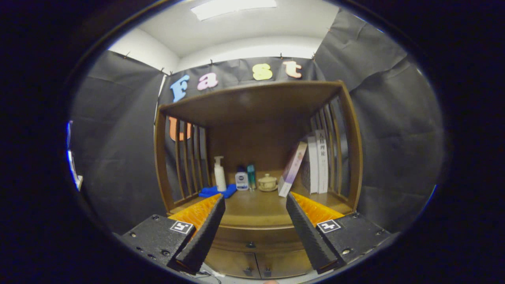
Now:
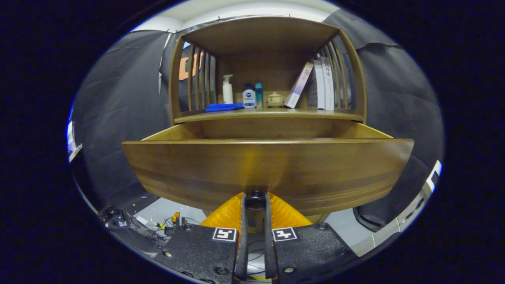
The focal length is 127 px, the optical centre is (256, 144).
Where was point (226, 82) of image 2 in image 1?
[217, 164]
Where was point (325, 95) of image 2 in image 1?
[319, 178]
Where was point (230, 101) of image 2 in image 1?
[223, 186]
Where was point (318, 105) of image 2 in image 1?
[311, 190]
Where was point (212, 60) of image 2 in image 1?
[201, 133]
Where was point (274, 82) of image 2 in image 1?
[267, 160]
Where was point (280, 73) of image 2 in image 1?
[274, 147]
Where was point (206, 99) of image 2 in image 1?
[199, 179]
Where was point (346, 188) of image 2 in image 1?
out of view
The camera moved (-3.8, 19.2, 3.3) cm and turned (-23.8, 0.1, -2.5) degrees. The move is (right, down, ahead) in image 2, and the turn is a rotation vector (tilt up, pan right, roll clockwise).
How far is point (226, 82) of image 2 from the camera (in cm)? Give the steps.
Match in image 1: (217, 164)
Lens distortion: too large to triangulate
Depth by eye ≈ 51.5 cm
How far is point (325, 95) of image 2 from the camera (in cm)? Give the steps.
Match in image 1: (319, 178)
Lens distortion: too large to triangulate
Depth by eye ≈ 39.3 cm
